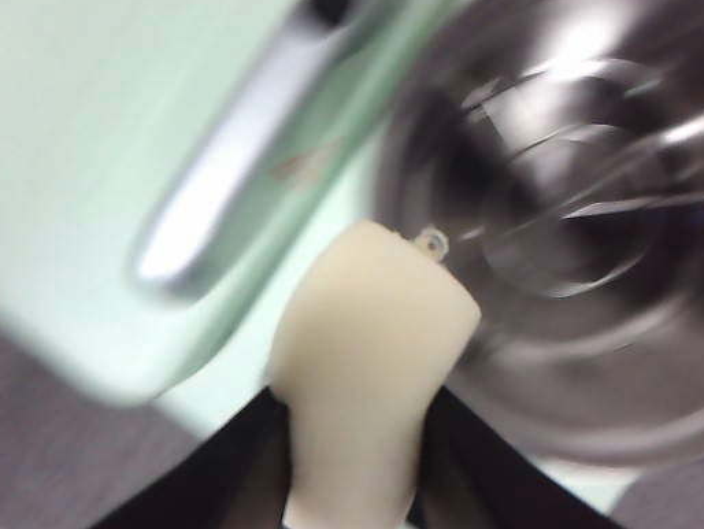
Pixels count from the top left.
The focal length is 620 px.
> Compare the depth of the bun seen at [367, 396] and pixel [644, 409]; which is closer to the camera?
Depth-wise, of the bun seen at [367, 396] and pixel [644, 409], the nearer is the bun seen at [367, 396].
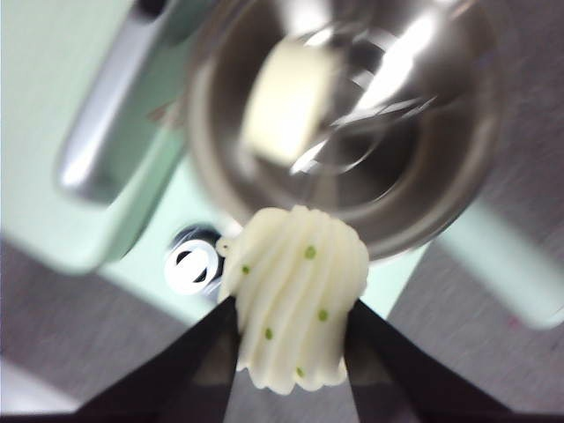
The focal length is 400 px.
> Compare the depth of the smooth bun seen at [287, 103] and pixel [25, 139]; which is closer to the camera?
Depth-wise, of the smooth bun seen at [287, 103] and pixel [25, 139], the nearer is the smooth bun seen at [287, 103].
